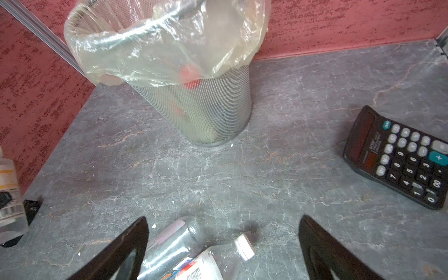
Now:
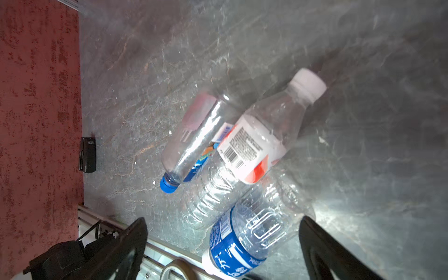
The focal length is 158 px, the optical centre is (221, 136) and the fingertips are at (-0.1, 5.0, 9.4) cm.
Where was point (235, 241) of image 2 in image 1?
out of view
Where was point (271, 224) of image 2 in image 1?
out of view
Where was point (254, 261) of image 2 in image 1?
out of view
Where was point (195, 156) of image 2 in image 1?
[154, 279]
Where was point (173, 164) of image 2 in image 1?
out of view
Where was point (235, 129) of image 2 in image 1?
[193, 266]
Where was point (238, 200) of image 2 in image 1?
out of view
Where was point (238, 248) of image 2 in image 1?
out of view
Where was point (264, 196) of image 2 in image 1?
out of view
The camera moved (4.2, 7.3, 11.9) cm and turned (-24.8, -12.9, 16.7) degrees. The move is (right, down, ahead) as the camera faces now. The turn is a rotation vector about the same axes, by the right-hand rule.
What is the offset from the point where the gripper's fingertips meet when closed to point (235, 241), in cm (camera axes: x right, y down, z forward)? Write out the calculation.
In image 1: out of view, so can't triangulate
Estimated depth ≈ 17.0 cm
Right of the camera ≈ 1.5 cm
Down from the camera ≈ 10.6 cm
From the fingertips = (right, down, depth) - fingertips = (1.5, 10.6, 17.0) - (-0.1, 5.0, 9.4) = (1.6, 5.6, 7.6) cm
Between the fingers? no
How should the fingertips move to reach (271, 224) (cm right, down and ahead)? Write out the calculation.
In image 1: out of view, so can't triangulate
Estimated depth ≈ 15.4 cm
Right of the camera ≈ 4.9 cm
Down from the camera ≈ 8.1 cm
From the fingertips = (right, down, depth) - fingertips = (4.9, 8.1, 15.4) - (-0.1, 5.0, 9.4) = (5.0, 3.1, 6.0) cm
Between the fingers? no
